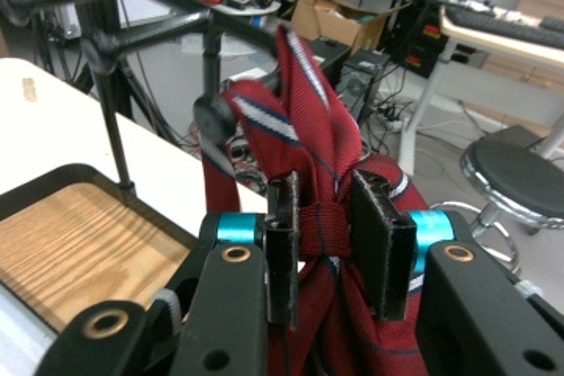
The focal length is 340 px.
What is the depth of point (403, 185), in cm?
11.6
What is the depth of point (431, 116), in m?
2.071
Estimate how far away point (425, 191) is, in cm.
150.1
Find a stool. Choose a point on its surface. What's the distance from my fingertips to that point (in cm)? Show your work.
Where the fingertips would meet: pixel (316, 207), depth: about 11.2 cm
Stool: pixel (528, 190), depth: about 84.2 cm
Forward = object depth - fingertip depth = 84.2 - 11.2 = 73.0 cm
Right of the fingertips: about 58.7 cm
Down from the fingertips: about 0.1 cm
Distance = sqrt(forward^2 + right^2 + down^2) = sqrt(73.0^2 + 58.7^2 + 0.1^2) = 93.7 cm
